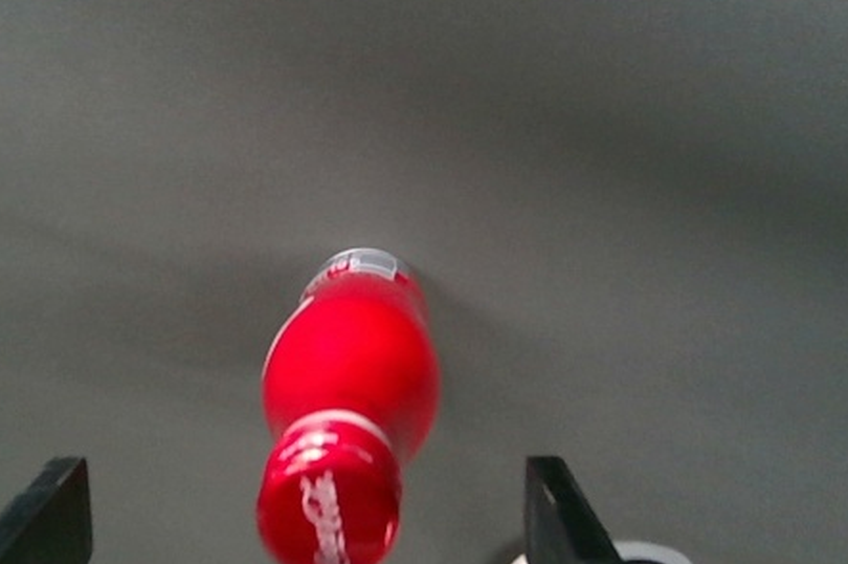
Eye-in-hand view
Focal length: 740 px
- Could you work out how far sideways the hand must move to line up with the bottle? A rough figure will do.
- Right: 1 cm
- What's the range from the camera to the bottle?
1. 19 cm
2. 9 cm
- 1.
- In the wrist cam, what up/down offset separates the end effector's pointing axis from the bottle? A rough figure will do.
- Up: 1 cm
